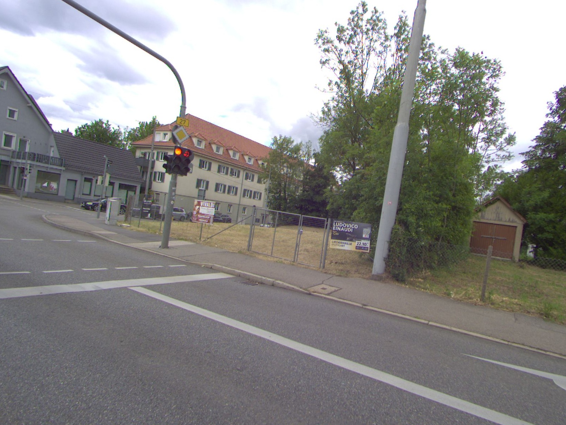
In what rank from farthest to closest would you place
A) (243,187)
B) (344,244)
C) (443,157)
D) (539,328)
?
(243,187) → (443,157) → (344,244) → (539,328)

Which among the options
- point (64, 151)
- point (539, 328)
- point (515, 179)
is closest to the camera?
point (539, 328)

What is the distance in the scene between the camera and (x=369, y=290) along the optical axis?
8248mm

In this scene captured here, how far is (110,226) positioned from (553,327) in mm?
16530

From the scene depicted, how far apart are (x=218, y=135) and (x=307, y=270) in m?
53.1

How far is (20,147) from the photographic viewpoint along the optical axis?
38992mm

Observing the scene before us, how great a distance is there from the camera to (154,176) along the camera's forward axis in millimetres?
52177

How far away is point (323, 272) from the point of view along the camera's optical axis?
10067mm

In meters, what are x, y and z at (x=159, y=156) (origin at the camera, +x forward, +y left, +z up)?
(51.62, 17.60, 7.70)

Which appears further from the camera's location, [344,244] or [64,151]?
[64,151]

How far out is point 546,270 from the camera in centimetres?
1826

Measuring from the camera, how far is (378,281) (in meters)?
9.05

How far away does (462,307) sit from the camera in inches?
292

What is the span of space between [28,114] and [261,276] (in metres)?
41.7

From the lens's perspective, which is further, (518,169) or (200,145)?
(200,145)

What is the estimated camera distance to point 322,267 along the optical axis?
10682 millimetres

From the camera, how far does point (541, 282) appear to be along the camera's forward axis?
12.8m

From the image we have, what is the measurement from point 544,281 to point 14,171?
46.0m

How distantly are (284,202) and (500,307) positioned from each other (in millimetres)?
36441

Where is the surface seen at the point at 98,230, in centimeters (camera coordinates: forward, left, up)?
(1399, 711, -68)

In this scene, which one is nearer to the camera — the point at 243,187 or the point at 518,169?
the point at 518,169

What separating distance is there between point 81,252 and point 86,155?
123 feet

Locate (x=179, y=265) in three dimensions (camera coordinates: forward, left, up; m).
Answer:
(9.32, 2.71, -1.34)
